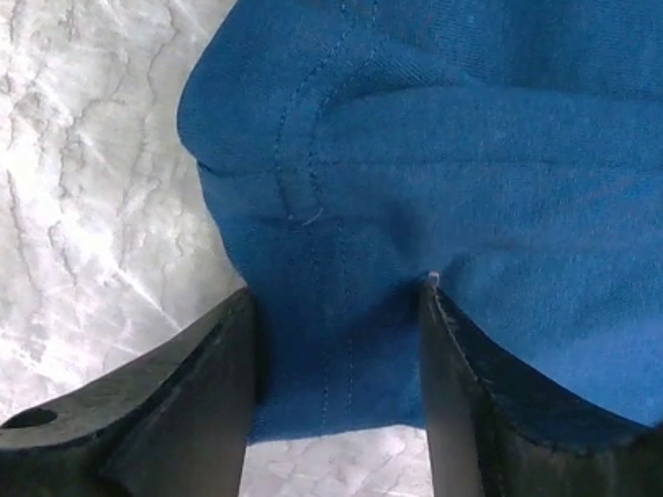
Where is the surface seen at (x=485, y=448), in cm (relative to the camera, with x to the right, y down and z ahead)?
(1.7, 2.2, 7.1)

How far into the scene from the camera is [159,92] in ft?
0.437

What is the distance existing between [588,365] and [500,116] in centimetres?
6.6

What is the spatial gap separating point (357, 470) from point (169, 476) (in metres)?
0.101

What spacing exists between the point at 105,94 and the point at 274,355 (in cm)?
7.0

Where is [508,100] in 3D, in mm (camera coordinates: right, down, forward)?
(37, -31, 133)

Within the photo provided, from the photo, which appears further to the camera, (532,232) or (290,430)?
(290,430)

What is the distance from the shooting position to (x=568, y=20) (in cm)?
12.7

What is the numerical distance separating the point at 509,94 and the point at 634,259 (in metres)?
0.050

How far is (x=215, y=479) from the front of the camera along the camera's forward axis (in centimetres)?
10.6

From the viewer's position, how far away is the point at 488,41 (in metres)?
0.129

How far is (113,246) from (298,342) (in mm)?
48

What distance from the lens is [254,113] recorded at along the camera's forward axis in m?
0.131

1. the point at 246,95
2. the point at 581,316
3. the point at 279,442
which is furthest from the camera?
the point at 279,442

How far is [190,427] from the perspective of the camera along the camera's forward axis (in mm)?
92

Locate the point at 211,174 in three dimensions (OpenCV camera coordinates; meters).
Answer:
(-0.025, -0.016, 0.138)

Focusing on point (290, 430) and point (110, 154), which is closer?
point (110, 154)

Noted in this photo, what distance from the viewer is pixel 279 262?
5.71 inches

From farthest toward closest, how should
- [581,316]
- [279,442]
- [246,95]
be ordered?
[279,442], [581,316], [246,95]

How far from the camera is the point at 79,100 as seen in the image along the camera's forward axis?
0.439ft

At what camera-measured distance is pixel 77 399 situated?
0.278 ft
